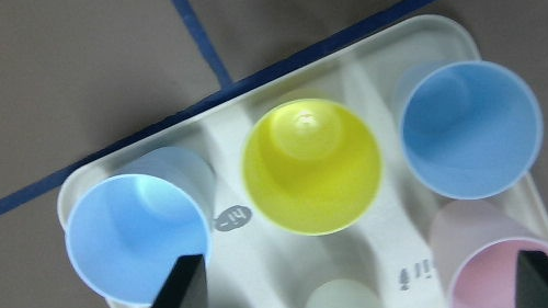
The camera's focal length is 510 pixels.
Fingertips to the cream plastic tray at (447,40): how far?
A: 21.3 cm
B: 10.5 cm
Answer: A
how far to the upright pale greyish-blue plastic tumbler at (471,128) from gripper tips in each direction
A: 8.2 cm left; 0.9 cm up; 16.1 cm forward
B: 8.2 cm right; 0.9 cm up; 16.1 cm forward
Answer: B
